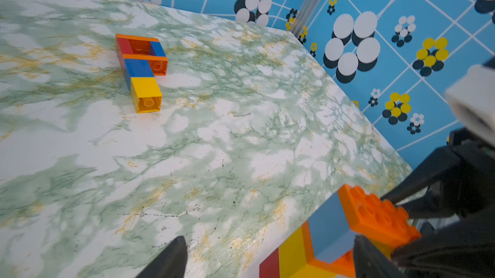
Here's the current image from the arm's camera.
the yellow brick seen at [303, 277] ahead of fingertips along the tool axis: 1.4 inches
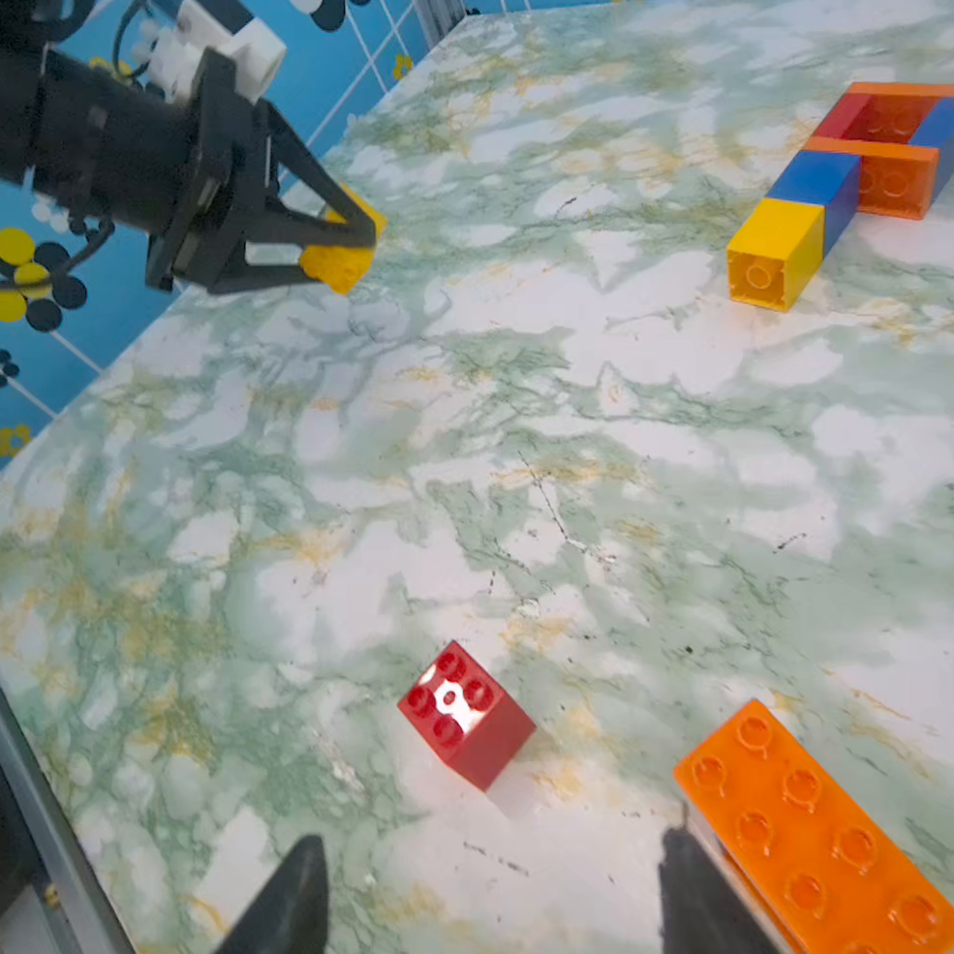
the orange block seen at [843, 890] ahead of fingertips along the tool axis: 1.6 inches
